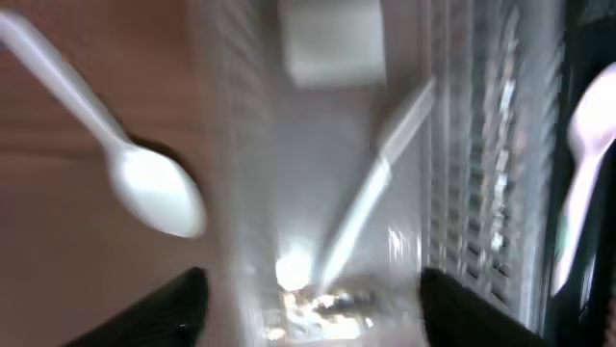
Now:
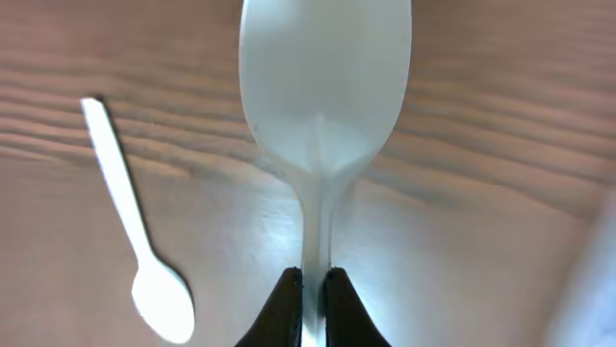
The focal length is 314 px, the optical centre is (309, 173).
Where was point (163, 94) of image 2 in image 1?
out of view
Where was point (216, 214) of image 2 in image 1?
out of view
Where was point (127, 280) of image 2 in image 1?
out of view
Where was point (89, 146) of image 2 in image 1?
out of view
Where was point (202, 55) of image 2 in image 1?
out of view
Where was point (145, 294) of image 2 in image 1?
out of view
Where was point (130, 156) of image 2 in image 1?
out of view
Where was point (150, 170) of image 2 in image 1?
out of view
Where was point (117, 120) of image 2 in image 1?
out of view
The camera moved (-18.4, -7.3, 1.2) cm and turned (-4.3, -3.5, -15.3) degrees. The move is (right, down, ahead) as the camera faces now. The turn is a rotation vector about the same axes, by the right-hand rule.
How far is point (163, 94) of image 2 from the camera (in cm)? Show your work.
In image 1: out of view, so can't triangulate
Depth by eye ~ 18.2 cm
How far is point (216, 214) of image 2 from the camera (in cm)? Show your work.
In image 1: out of view, so can't triangulate
Depth by eye ~ 20.1 cm
